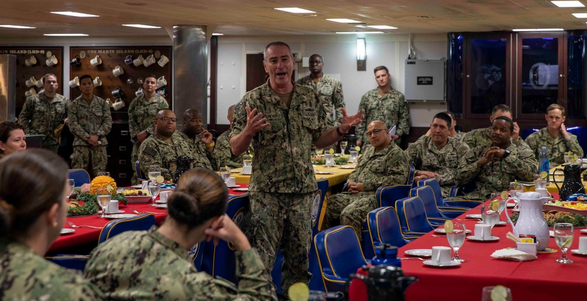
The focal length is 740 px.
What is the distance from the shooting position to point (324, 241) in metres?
3.47

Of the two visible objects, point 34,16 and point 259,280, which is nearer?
point 259,280

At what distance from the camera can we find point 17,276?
1.70 m

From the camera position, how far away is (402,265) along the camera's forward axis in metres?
3.12

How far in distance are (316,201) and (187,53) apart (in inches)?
208

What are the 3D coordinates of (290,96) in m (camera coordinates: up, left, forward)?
(0.34, 0.02, 4.67)

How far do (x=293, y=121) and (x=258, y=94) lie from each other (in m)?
0.28

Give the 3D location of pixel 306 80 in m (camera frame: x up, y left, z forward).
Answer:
(1.16, -0.21, 12.30)

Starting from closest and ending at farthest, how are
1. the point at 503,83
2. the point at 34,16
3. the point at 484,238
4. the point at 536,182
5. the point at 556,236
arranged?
the point at 556,236, the point at 484,238, the point at 536,182, the point at 34,16, the point at 503,83

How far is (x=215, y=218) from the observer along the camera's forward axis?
232 centimetres

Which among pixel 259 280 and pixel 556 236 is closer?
pixel 259 280

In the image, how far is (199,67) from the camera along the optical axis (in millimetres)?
10383

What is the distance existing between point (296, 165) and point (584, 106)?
8.88m

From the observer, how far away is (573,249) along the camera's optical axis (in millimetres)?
3473

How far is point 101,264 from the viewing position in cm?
215

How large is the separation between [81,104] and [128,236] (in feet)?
33.2

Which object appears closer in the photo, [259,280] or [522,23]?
[259,280]

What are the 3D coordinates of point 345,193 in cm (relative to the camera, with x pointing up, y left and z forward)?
(-42, -51, 718)

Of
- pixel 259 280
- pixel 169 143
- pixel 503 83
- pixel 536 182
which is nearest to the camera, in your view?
pixel 259 280

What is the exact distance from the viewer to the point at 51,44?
1412 cm

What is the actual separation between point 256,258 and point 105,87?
39.1 ft

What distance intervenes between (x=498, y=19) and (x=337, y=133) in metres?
6.36

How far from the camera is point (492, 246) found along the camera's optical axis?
11.8 ft
